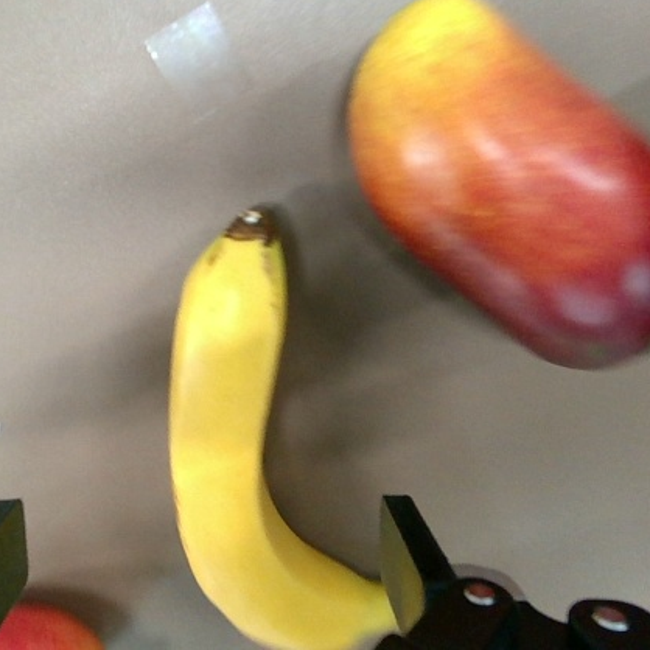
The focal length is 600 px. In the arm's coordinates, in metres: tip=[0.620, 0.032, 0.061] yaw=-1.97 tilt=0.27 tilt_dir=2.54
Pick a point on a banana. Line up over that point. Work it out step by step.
Banana: at (238, 450)
Where the gripper would land: (219, 433)
Error right in the picture ≈ 0.006 m
Error up in the picture ≈ -0.008 m
Picture right, in the arm's axes = (cos(yaw), sin(yaw)) = (cos(-1.97), sin(-1.97)) = (-0.389, -0.921)
Picture up, in the arm's axes = (-sin(yaw), cos(yaw)) = (0.921, -0.389)
Move = error right × picture right + error up × picture up = 0.006 × (-0.389, -0.921) + (-0.008) × (0.921, -0.389) = (-0.010, -0.002) m
Goal = tip + move = (0.620, 0.032) + (-0.010, -0.002) = (0.610, 0.030) m
Distance to move = √((-0.010)² + (-0.002)²) = 0.010 m
Lined up before moving (within 0.02 m)? 0.010 < 0.02, so yes
